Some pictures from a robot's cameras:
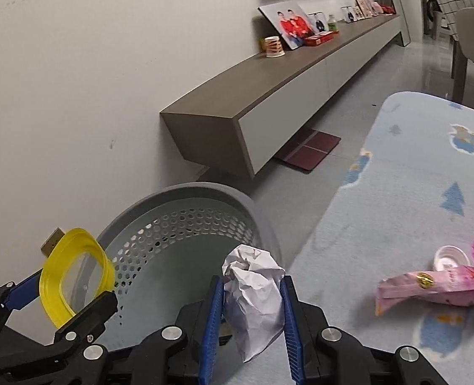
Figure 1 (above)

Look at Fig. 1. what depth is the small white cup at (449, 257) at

18.1 cm

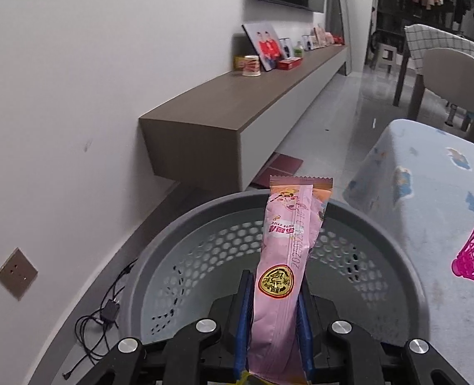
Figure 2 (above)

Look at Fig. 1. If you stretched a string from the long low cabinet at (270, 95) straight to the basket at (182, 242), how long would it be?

48.8 cm

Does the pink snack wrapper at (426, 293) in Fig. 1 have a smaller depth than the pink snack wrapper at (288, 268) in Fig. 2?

no

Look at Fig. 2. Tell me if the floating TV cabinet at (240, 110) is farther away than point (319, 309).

yes

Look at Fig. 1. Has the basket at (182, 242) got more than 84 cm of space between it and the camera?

no

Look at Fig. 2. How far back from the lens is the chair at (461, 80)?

63.1 cm

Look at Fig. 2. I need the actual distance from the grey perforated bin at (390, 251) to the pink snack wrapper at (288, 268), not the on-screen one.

16.2 cm

